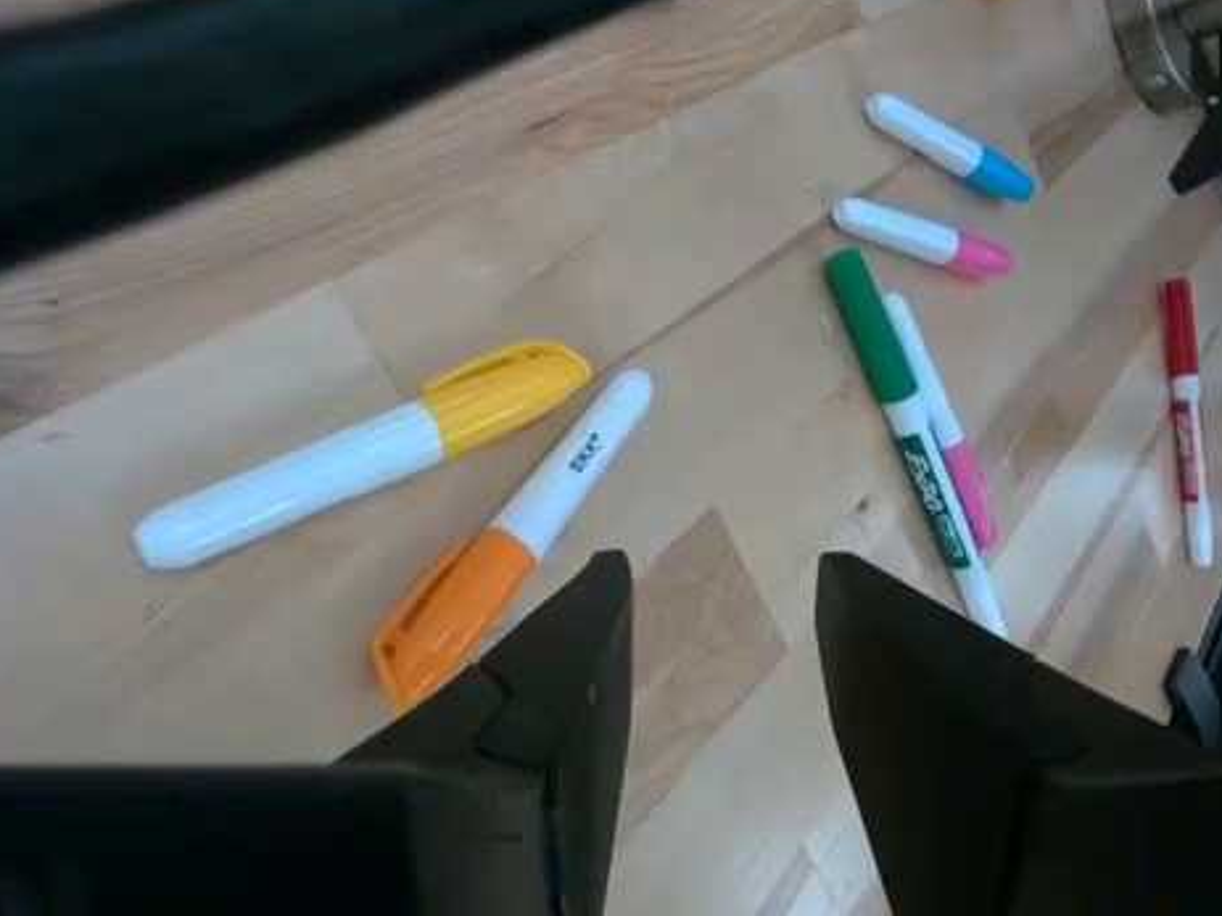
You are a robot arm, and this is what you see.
**Question:** If you had to point to where the blue marker near [903, 122] isn't, would you point right or left of centre?
**Answer:** Left

**Question:** After rotating this photo by 360 degrees, is the yellow marker near [494, 397] to the left or right of the blue marker near [903, 122]?
**Answer:** Left

**Question:** Turning the camera which way, right or left, would succeed in moving the green marker near [880, 352] toward the centre of the frame?
**Answer:** Right

**Question:** If a sonar at the camera pinged, whose echo would come back first, the yellow marker near [494, 397] or the pink marker near [946, 426]?
**Answer:** The yellow marker

**Question:** Suppose both were swapped for identical balls at the same spots. Which ball would appear larger, the green marker near [880, 352] or the yellow marker near [494, 397]?
**Answer:** The yellow marker

**Question:** Which way should a virtual pan shift the view, left or right, so that the pink marker near [946, 426] drifts toward the centre?
**Answer:** Right

